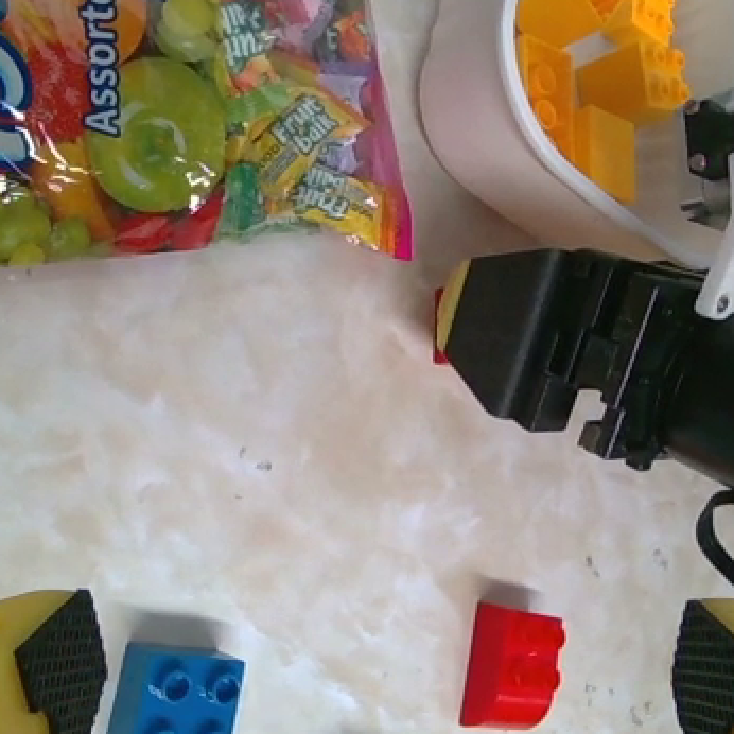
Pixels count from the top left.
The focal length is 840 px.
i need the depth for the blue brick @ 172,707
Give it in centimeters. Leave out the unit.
23.8
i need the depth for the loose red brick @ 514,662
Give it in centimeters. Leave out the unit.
32.5
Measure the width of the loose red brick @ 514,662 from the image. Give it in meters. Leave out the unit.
0.037
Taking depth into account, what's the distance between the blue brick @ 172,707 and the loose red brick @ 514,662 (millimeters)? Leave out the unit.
143
